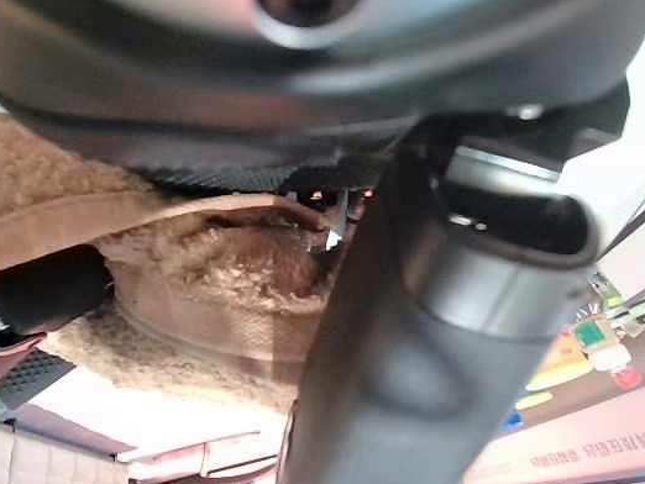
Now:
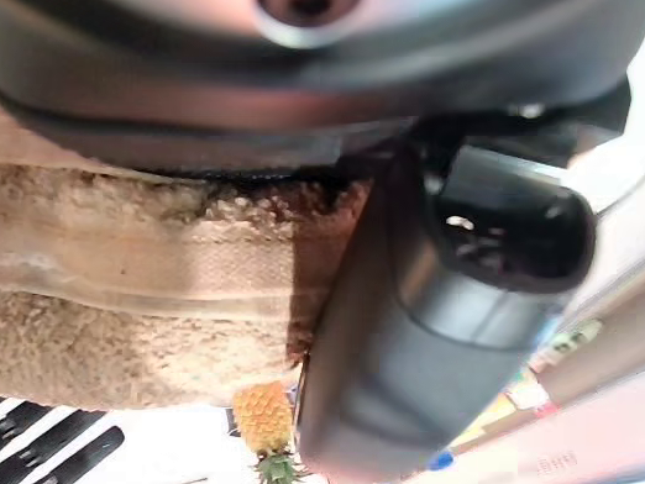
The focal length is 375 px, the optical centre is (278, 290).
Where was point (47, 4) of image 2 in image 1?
on the gripper
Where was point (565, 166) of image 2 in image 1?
on the gripper
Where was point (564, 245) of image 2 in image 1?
on the gripper
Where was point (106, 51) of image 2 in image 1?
on the gripper
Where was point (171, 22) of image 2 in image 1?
on the gripper
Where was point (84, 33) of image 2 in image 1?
on the gripper
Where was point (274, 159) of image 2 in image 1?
on the gripper
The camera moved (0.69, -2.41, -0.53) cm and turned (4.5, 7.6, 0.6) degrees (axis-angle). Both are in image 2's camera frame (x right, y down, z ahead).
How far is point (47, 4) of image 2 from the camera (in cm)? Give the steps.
Same point in image 1: it moves with the camera, so can't triangulate
Depth ≈ 4.2 cm
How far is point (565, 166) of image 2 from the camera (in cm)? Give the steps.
Same point in image 1: it moves with the camera, so can't triangulate
Depth ≈ 5.5 cm
